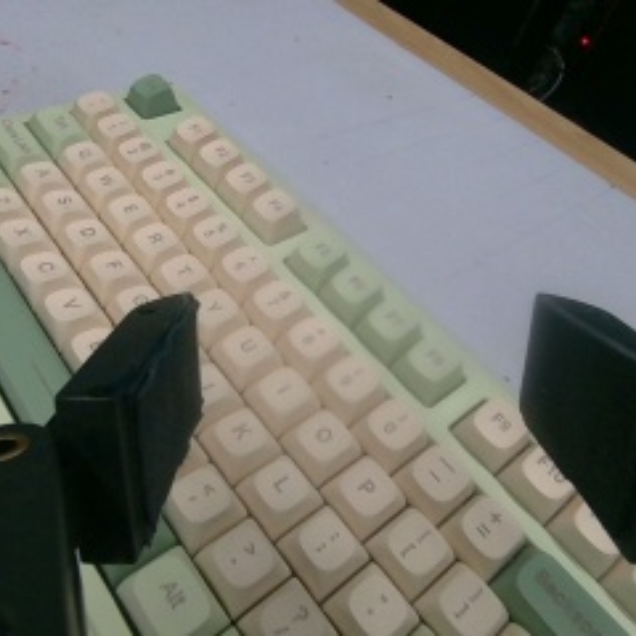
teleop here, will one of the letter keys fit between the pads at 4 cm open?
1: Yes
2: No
1

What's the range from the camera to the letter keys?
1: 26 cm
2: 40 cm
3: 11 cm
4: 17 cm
4

